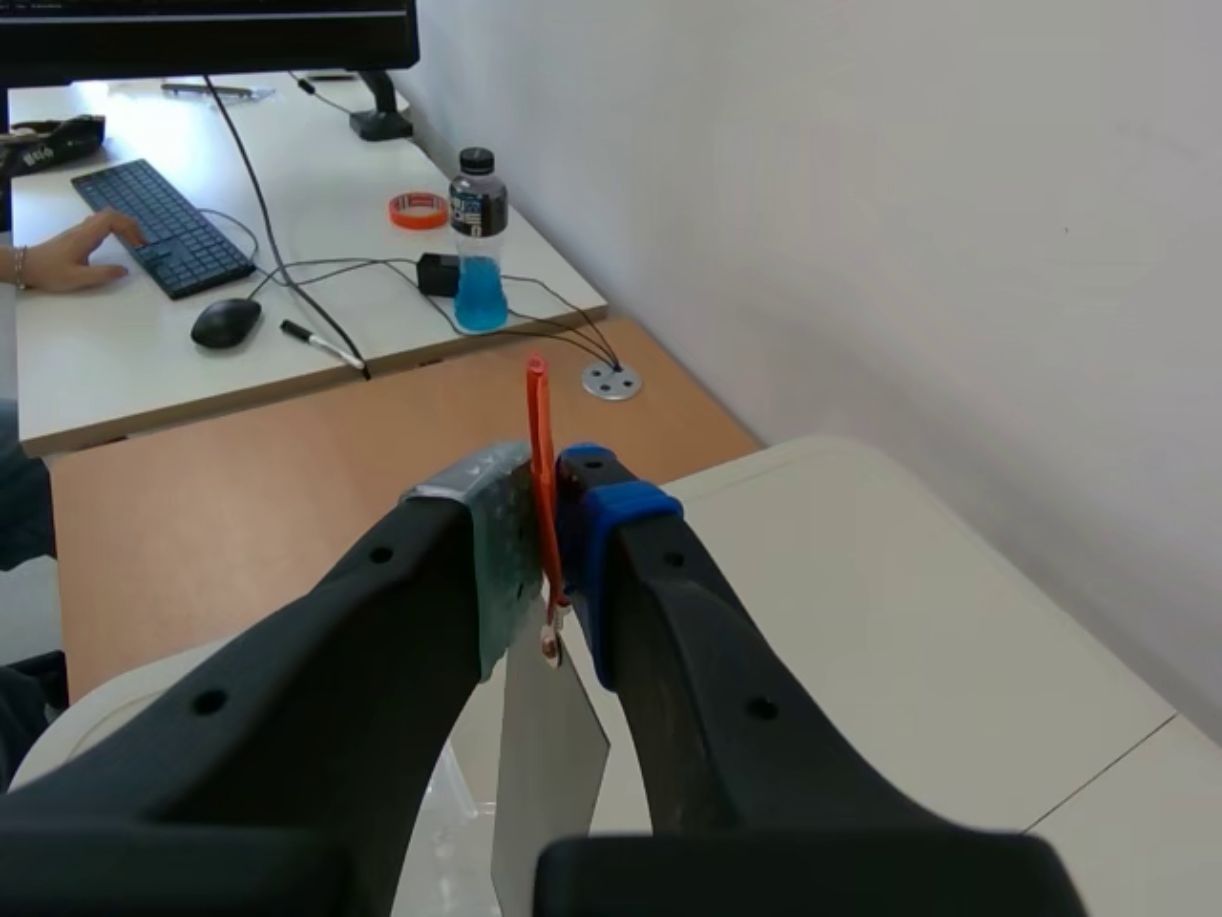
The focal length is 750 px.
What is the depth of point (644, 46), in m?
0.846
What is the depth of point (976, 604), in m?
0.452
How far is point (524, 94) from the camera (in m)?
1.120
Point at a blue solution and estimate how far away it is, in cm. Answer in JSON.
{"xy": [482, 306], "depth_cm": 96.4}
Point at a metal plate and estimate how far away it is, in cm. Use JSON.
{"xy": [608, 383], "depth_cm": 92.9}
